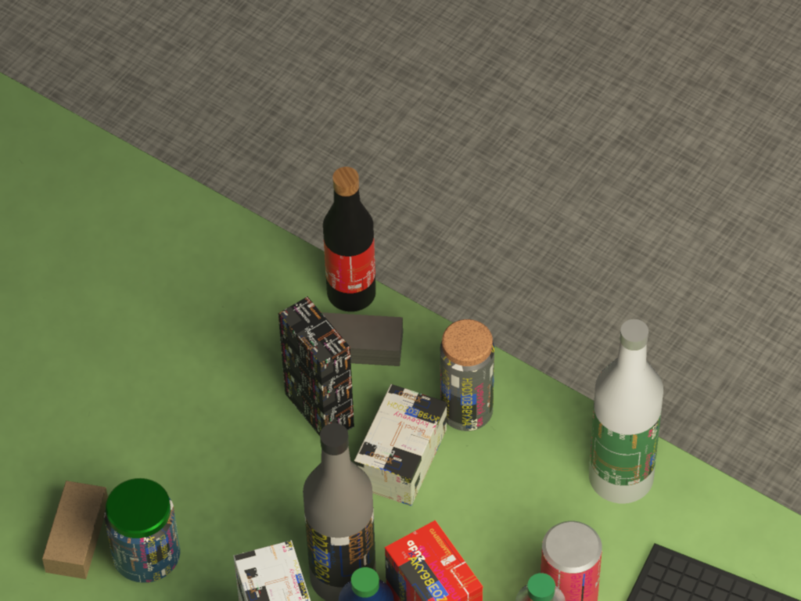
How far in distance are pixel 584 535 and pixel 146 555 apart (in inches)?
19.37

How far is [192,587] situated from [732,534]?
2.041 feet

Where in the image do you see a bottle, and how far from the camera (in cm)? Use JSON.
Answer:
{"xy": [338, 516], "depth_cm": 313.3}

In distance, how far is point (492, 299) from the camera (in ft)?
14.673

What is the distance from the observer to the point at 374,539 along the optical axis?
3.236m

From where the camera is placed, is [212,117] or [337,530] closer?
[337,530]

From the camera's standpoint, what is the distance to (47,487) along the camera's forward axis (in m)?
3.383

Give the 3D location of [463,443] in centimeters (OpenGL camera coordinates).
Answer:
(7.4, -16.8, -340.9)

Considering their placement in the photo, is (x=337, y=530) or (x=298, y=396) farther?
(x=298, y=396)

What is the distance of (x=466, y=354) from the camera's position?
10.814ft

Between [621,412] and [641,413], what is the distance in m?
0.022

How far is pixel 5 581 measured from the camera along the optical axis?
3313 millimetres

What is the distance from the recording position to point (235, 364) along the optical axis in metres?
3.478

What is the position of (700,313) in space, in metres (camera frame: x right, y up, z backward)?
(0.461, -0.020, -4.451)

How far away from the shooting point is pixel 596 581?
322.2 cm

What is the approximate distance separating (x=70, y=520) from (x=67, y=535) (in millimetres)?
20

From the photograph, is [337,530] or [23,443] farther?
[23,443]

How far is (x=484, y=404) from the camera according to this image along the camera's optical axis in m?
3.379
